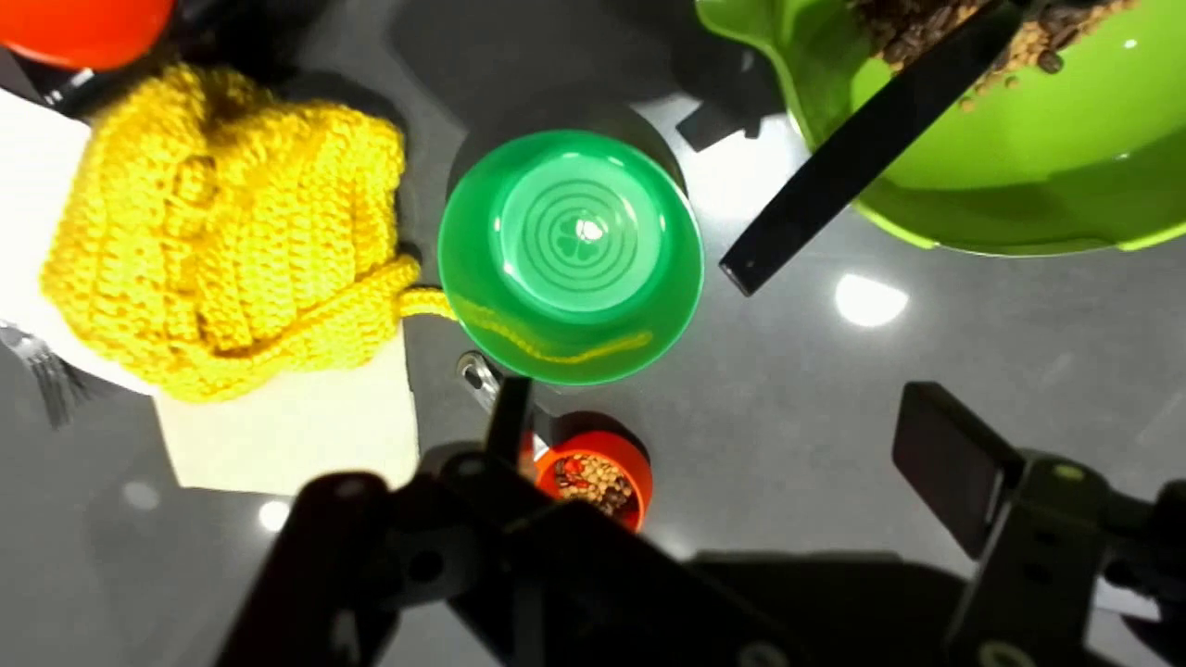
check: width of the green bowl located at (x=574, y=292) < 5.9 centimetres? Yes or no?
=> No.
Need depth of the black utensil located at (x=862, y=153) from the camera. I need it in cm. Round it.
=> 23 centimetres.
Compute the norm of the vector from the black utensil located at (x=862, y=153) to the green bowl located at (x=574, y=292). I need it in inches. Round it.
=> 7 inches.
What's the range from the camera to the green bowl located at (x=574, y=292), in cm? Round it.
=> 36 centimetres.
